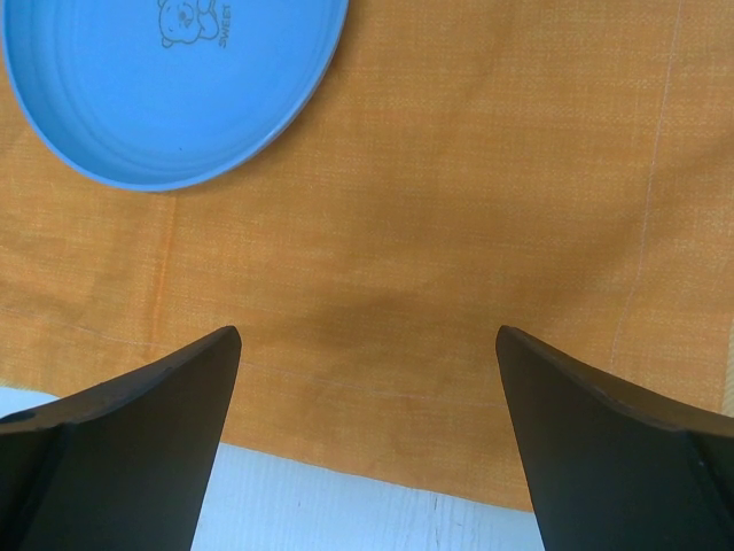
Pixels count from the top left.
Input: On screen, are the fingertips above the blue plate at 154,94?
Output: no
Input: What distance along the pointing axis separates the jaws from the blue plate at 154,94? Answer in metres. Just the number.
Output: 0.155
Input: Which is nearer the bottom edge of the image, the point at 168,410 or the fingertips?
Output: the point at 168,410
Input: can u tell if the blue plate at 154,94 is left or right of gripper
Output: left
